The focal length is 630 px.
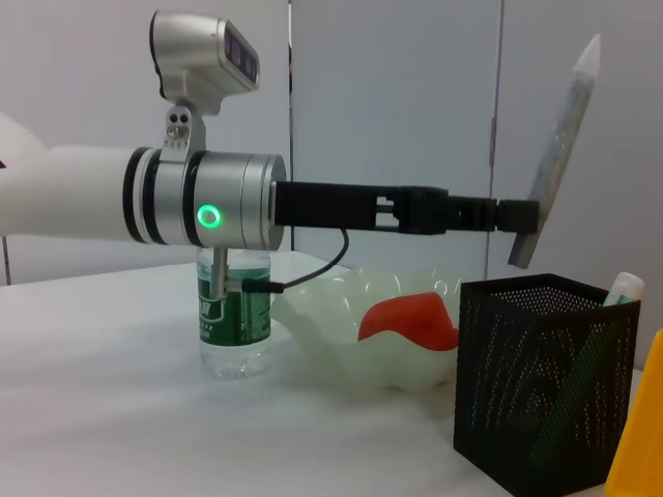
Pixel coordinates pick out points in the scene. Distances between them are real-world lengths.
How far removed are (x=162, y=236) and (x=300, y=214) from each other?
0.276ft

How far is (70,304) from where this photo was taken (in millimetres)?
718

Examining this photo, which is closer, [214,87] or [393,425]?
[214,87]

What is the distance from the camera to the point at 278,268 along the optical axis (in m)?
0.896

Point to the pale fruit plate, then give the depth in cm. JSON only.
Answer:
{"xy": [342, 331], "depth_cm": 59.7}

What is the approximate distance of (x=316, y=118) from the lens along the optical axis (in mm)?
919

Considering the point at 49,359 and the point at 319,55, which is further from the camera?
the point at 319,55

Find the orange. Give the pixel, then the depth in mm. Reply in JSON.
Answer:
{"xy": [414, 316], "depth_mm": 501}

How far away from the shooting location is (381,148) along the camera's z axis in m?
0.803

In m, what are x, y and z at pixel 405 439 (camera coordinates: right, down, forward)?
(0.045, 0.127, 0.420)

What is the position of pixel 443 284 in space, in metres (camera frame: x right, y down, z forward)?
(0.108, 0.035, 0.639)

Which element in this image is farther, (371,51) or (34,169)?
(371,51)

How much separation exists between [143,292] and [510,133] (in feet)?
1.526

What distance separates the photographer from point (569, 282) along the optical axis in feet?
1.324

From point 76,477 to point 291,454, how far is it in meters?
0.128

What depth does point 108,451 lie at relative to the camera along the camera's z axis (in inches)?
15.93

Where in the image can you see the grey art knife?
[559,136]

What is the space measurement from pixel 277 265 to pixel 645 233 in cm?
51.5

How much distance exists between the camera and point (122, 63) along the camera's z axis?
2.743 feet

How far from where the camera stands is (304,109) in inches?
37.08
